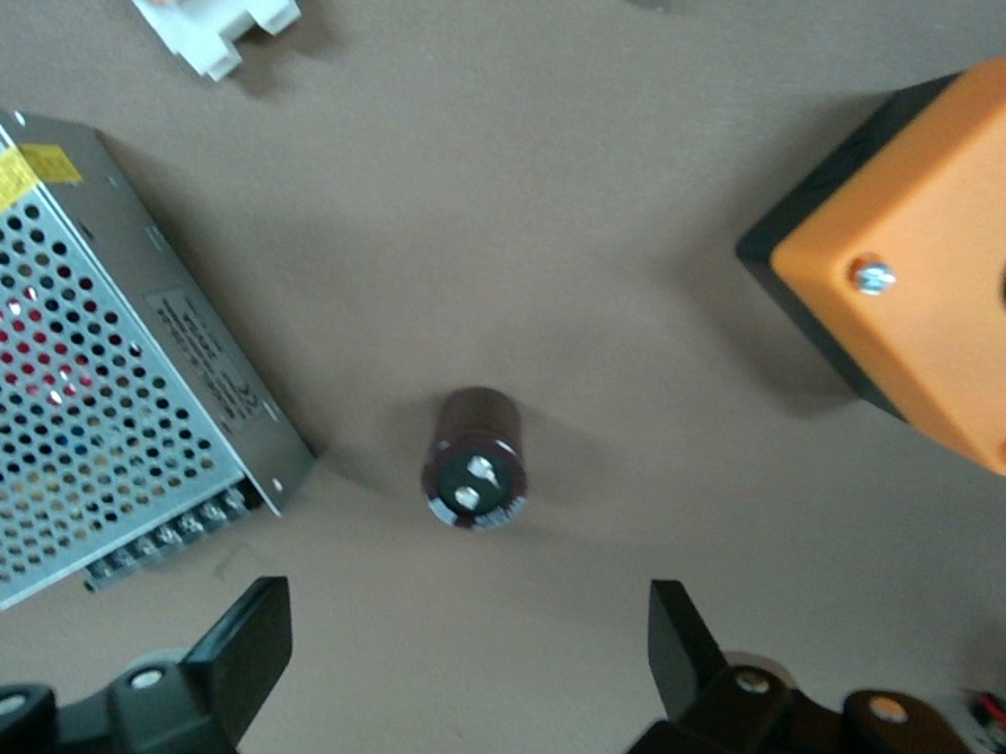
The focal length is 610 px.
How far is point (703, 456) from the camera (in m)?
0.22
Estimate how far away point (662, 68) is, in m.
0.18
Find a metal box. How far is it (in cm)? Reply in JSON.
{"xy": [145, 431], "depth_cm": 17.3}
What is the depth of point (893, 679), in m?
0.25
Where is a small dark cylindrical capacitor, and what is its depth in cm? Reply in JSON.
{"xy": [473, 472], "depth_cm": 16.8}
